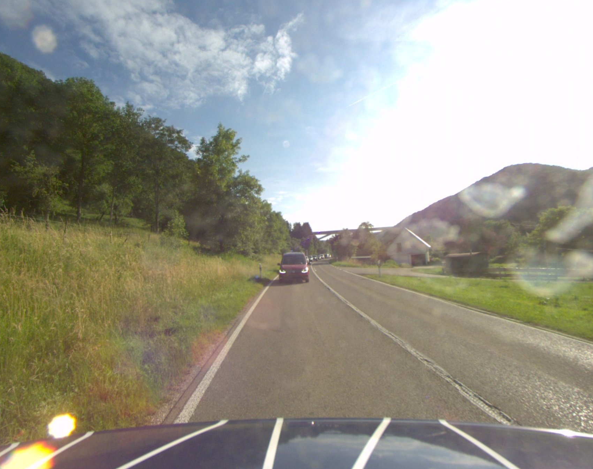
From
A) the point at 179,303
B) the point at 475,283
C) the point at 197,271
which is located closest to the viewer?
the point at 179,303

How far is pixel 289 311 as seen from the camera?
9.44 metres

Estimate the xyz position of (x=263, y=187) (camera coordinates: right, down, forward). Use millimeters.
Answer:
(-3452, -4661, 32437)

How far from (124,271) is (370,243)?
178 ft

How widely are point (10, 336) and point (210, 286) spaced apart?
27.9 feet

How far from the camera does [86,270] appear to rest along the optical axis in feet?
29.8

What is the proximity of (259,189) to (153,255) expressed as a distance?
60.4 feet

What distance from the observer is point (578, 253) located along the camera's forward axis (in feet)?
146

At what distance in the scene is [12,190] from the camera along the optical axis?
124 ft

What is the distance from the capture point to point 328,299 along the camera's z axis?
38.0 ft

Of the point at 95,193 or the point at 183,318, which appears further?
the point at 95,193

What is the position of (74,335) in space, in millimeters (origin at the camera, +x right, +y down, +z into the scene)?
(-3586, 1626, 4804)

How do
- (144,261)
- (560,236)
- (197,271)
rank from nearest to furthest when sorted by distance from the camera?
(144,261)
(197,271)
(560,236)

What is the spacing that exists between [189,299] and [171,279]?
1.05 metres

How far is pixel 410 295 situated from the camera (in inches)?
473

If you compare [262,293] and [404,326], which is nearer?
[404,326]

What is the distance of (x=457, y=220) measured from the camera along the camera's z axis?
72.4 metres

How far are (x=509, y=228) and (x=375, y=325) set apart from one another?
3491 inches

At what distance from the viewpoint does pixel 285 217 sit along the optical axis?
218ft

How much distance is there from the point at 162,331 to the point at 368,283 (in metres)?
12.4

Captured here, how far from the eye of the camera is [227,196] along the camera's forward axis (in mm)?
30435

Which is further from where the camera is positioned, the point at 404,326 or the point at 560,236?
the point at 560,236

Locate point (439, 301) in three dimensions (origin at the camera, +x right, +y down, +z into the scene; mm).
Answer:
(4801, 2264, 10817)
